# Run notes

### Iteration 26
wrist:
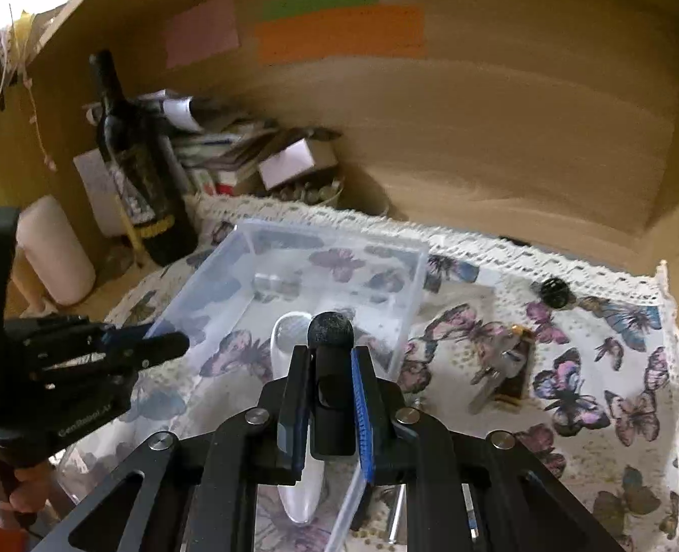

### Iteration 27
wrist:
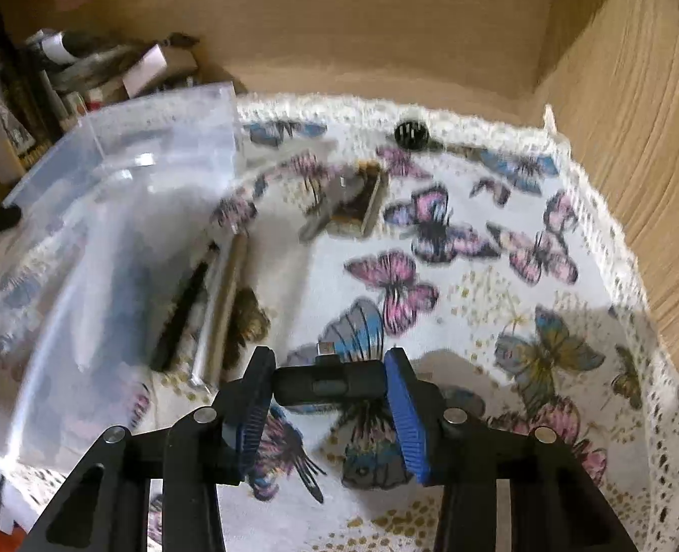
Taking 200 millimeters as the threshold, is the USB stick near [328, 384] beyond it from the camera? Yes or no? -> no
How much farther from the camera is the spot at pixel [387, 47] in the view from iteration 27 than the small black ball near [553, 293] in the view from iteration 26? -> 38 millimeters
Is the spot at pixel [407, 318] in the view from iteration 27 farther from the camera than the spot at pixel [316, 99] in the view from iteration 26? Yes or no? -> no
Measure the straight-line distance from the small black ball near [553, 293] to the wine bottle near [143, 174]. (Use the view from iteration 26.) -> 445 millimeters
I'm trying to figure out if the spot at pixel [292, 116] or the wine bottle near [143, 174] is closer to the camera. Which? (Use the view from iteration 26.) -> the wine bottle near [143, 174]
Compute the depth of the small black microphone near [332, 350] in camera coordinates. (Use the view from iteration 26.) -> 124 millimeters
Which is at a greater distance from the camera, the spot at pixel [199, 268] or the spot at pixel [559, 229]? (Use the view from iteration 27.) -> the spot at pixel [559, 229]
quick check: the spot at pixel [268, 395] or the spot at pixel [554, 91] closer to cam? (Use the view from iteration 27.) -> the spot at pixel [268, 395]
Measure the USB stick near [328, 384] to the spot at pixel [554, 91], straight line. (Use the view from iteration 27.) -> 353 millimeters
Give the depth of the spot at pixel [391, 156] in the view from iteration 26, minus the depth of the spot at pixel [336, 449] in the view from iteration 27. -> 241 millimeters
